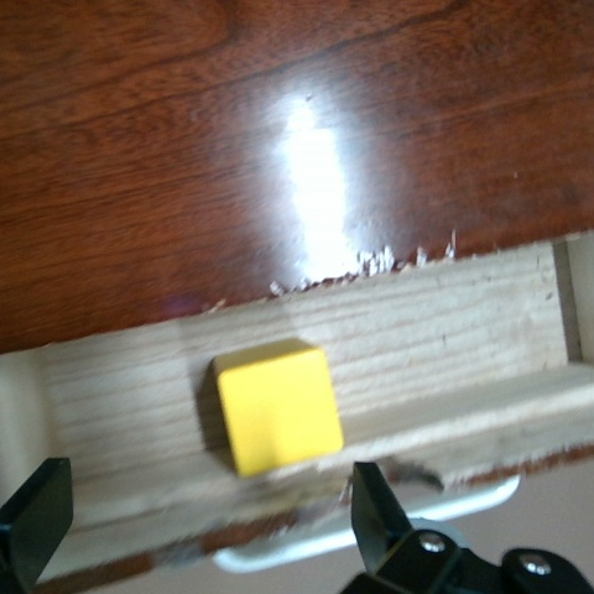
Relative move from jaws to the drawer located at column 444, row 333? -> right: 12.4 centimeters, up: 2.7 centimeters and forward: 11.1 centimeters
How far is the block located at column 275, row 405 from the end effector fingertips? -> 5.9 centimeters
